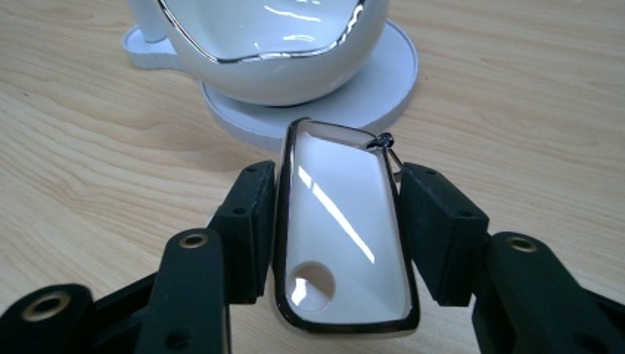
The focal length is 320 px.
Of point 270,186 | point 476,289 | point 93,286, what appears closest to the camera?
point 476,289

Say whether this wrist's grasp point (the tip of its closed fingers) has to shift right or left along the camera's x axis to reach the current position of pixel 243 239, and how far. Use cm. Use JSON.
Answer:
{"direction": "left", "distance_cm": 2.5}

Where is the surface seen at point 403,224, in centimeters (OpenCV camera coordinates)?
(2.8, 1.5, 9.8)

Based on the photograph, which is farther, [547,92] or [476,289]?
[547,92]

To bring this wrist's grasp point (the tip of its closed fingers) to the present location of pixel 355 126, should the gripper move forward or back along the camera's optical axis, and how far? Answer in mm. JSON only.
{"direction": "forward", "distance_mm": 94}

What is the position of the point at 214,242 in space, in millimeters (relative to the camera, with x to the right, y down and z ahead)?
(-21, 14, 69)

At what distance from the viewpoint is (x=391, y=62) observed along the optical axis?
9.50 inches

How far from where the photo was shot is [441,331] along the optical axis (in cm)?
15.0

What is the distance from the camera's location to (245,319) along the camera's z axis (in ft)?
0.52

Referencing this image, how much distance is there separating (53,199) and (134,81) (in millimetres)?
117

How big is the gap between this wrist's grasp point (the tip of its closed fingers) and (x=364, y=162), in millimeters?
15

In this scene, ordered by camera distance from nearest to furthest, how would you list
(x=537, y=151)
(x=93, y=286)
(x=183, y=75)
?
(x=93, y=286) < (x=537, y=151) < (x=183, y=75)

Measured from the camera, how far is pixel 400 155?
0.21 meters

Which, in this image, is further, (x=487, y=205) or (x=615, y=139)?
(x=615, y=139)

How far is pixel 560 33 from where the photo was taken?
0.27m

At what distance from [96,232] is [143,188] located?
0.04 m

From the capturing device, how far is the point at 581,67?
24.5cm

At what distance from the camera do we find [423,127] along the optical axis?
0.722 ft

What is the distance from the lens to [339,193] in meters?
0.10

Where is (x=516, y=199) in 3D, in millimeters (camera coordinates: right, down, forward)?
(119, 13, 185)

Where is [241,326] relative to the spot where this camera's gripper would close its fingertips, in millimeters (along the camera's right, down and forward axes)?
(-44, 67, 44)

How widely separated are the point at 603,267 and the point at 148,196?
0.26m

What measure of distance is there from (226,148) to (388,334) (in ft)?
0.57

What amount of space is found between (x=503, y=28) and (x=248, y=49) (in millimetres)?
223

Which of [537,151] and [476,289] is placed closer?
[476,289]

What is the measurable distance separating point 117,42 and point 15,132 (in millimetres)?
122

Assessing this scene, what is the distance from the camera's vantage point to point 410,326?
0.08m
